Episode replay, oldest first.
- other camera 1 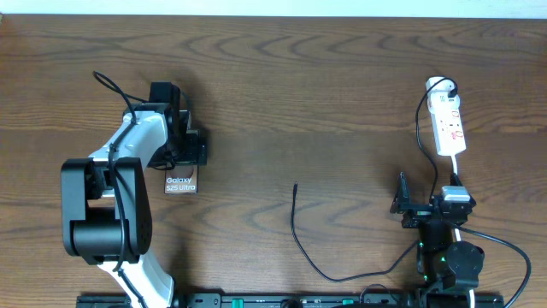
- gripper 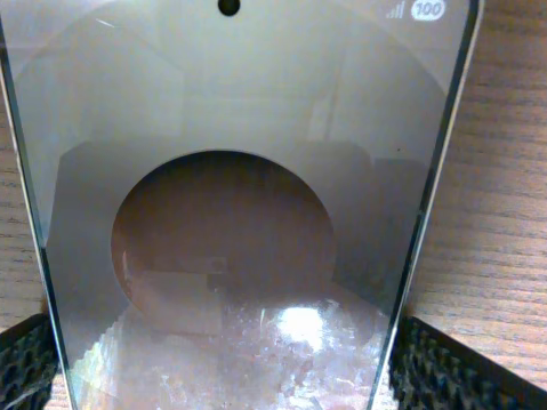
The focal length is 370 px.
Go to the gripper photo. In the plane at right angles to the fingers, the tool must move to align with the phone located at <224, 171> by 0 centimeters right and 5 centimeters up.
